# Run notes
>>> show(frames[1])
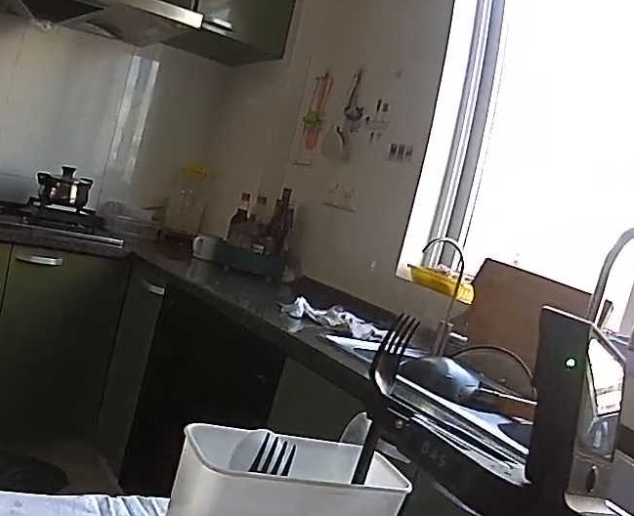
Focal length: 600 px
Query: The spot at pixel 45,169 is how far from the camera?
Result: Looks like 2.19 m.
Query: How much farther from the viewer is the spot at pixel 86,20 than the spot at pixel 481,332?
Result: Close to 0.60 m.
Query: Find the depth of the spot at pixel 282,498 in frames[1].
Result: About 0.32 m from the camera.
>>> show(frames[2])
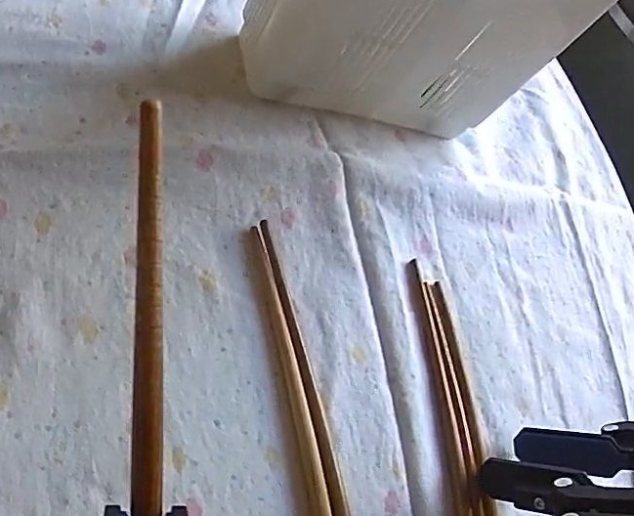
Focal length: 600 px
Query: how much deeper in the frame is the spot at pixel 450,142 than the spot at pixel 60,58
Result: About 0.09 m.
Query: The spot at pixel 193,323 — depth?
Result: 0.23 m from the camera.
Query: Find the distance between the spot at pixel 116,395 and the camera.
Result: Estimated at 0.20 m.
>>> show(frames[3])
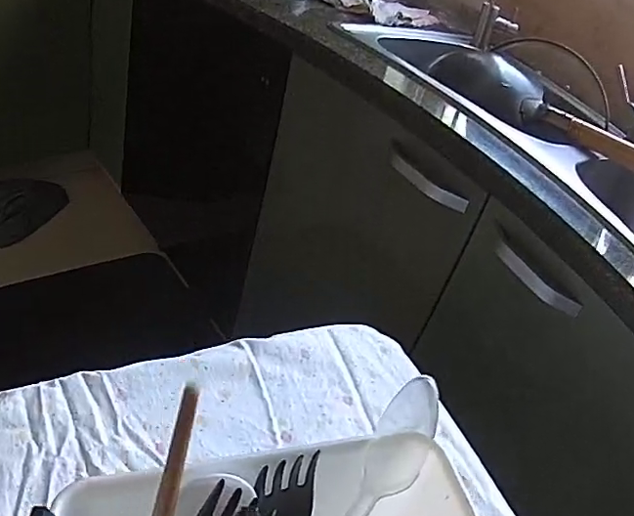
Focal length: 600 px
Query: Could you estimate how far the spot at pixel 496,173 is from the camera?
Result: It's roughly 0.67 m from the lens.
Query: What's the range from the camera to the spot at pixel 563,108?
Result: 0.93 m, roughly.
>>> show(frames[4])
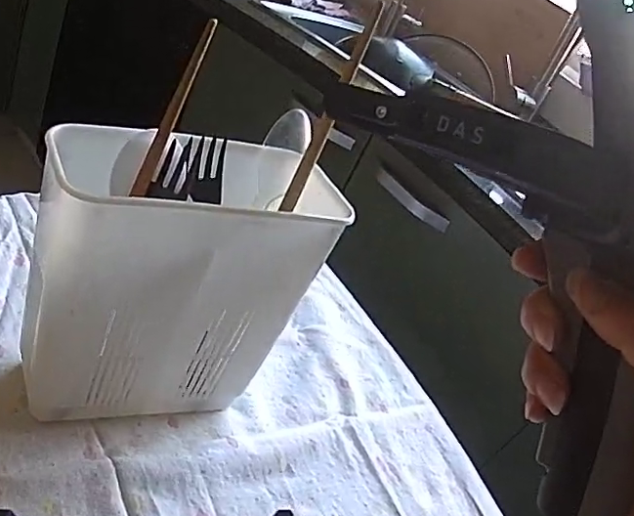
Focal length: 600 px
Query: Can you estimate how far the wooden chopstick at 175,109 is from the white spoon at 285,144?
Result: Straight line: 0.08 m.
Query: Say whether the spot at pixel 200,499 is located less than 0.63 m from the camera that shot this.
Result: Yes.
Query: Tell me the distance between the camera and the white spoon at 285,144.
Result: Roughly 0.33 m from the viewpoint.
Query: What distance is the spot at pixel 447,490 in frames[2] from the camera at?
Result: Depth: 0.25 m.
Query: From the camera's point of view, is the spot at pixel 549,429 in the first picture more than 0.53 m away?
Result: No.
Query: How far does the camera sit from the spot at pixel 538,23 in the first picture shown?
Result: The spot at pixel 538,23 in the first picture shown sits about 1.72 m away.
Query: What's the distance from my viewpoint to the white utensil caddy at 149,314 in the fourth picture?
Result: 0.28 m or so.
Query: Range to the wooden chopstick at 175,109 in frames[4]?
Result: Around 0.27 m.
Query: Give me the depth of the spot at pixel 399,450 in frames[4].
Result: Depth: 0.42 m.
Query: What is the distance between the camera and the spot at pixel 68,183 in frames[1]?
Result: 1.96 m or so.
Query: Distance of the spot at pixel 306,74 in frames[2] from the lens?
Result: About 0.28 m.
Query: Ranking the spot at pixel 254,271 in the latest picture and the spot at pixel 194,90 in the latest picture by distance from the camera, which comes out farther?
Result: Probably the spot at pixel 194,90 in the latest picture.
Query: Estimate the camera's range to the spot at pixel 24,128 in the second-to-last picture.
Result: Roughly 1.64 m from the viewpoint.
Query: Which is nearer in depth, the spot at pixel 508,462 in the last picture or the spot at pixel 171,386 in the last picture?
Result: I'd say the spot at pixel 171,386 in the last picture.
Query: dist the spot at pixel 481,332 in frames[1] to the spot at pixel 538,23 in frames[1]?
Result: That's roughly 1.01 m.
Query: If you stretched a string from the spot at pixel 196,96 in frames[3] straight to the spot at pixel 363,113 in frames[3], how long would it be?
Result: Approximately 0.49 m.
